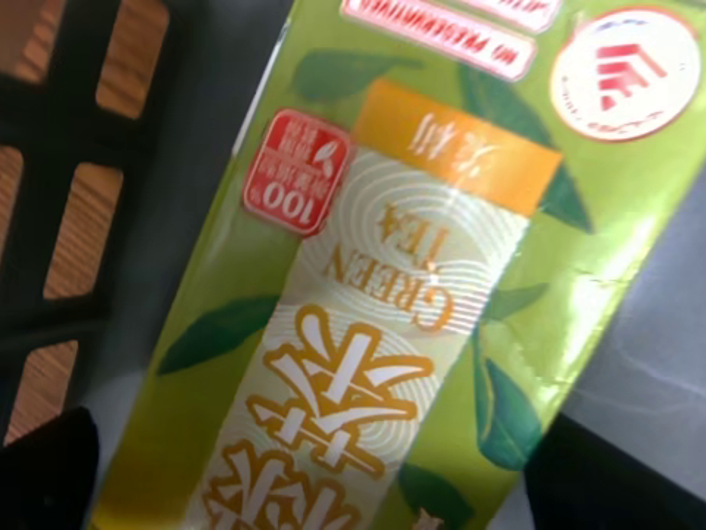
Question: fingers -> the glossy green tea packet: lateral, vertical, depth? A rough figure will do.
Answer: right by 0.03 meters, up by 0.06 meters, back by 0.00 meters

